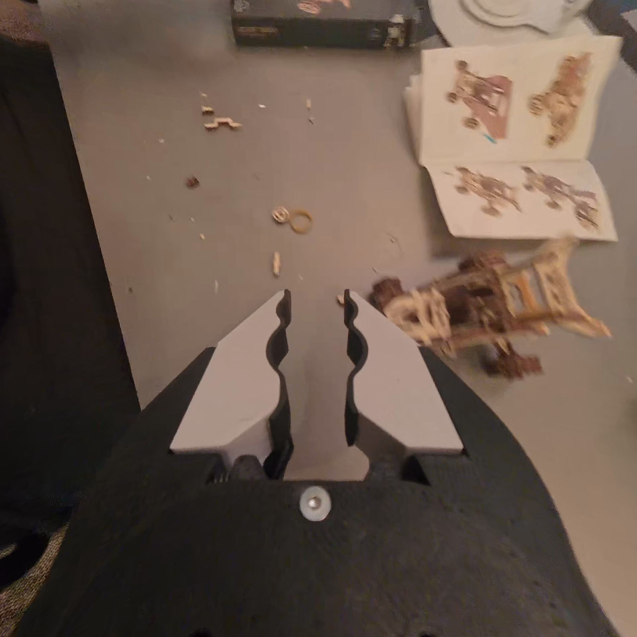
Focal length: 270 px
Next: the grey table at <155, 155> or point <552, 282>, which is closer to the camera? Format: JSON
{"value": "point <552, 282>"}
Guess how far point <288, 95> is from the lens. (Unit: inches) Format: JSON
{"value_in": 10}
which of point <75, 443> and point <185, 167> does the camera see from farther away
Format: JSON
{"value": "point <185, 167>"}
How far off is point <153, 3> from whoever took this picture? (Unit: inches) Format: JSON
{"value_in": 11}
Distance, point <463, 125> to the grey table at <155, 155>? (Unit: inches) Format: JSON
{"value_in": 11}
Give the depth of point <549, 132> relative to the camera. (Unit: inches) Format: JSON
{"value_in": 10}
